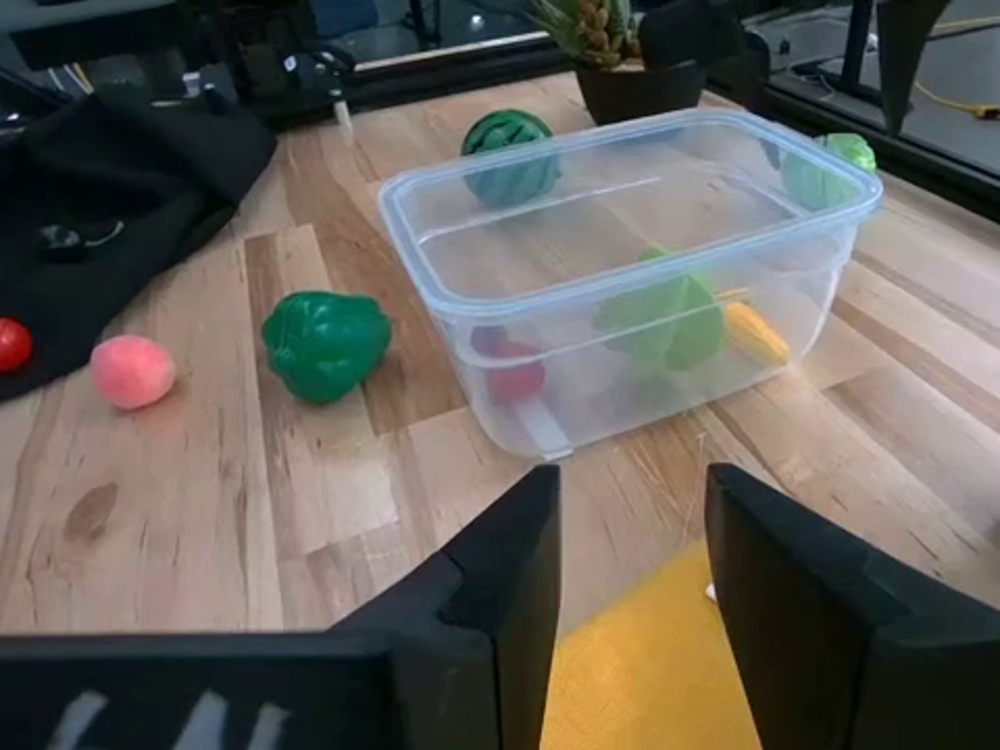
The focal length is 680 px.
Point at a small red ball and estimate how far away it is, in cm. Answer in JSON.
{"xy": [3, 340], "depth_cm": 33.0}
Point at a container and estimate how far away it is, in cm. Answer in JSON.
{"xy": [621, 246], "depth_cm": 35.6}
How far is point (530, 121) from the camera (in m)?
0.410
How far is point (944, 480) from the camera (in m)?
0.249
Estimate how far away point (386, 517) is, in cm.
25.1
